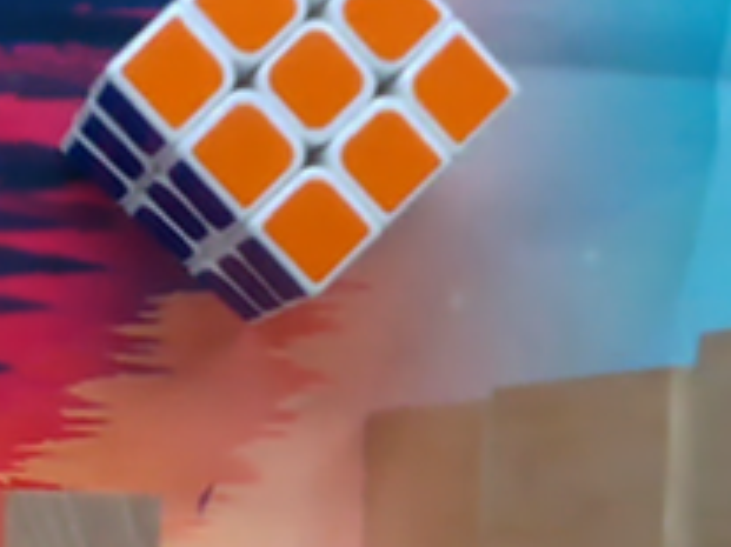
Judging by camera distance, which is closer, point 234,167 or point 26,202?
point 234,167

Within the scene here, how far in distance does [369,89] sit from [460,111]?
0.058 feet

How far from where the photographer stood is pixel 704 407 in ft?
0.752

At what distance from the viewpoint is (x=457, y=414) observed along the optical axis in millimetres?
301

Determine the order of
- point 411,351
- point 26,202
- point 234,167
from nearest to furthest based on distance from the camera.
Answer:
point 234,167, point 26,202, point 411,351

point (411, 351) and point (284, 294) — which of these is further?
point (411, 351)

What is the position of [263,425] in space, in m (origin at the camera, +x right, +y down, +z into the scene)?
(-0.021, 0.032, 0.337)

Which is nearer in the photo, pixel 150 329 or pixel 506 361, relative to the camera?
pixel 150 329

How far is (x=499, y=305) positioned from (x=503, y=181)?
1.07 inches

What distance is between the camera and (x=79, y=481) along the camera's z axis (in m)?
0.322

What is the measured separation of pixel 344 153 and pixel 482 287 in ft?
0.251

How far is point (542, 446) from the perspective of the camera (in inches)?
10.60

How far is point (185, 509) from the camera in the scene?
329 millimetres

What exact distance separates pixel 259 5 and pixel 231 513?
0.107 m

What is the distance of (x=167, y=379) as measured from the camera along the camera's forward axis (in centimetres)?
33.1

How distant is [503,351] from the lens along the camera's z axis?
0.357m

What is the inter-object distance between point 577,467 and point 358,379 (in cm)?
9.5

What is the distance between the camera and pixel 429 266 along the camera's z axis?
35.4 centimetres

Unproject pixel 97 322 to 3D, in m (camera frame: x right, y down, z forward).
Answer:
(-0.055, 0.010, 0.328)

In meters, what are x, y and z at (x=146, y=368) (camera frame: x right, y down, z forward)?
(-0.045, 0.019, 0.330)

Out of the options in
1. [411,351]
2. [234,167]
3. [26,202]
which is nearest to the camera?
[234,167]

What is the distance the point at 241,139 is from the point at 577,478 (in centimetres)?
8.3

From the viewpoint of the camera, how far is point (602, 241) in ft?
1.209
